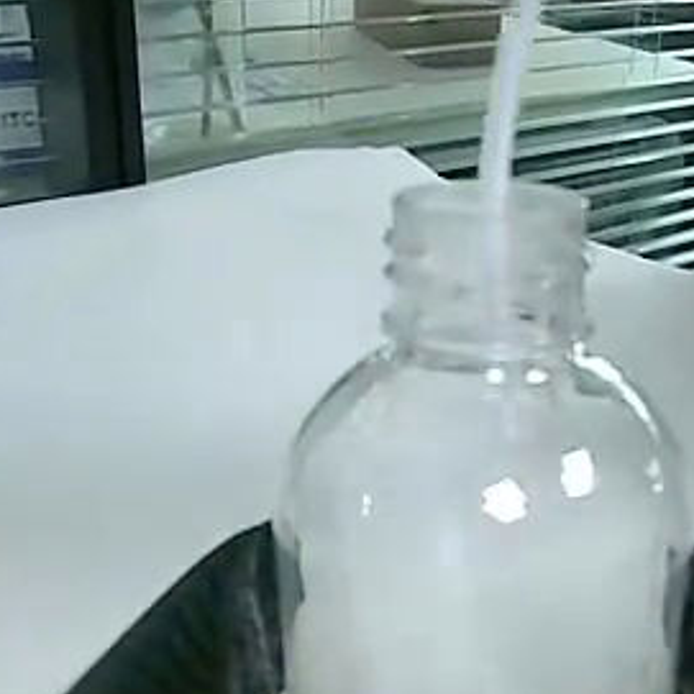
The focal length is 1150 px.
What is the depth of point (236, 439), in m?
0.442
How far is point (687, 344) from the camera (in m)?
0.557
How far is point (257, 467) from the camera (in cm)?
42.7
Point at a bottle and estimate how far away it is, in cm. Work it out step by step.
Location: (482, 528)
Edge pixels: (285, 600), (679, 600)
Size in the image = 679 - 285 = 394 px
Physical size ≈ 4.3 cm
Distance from the camera = focal length × physical size / size in the image = 1150 × 4.3 / 394 = 12.6 cm
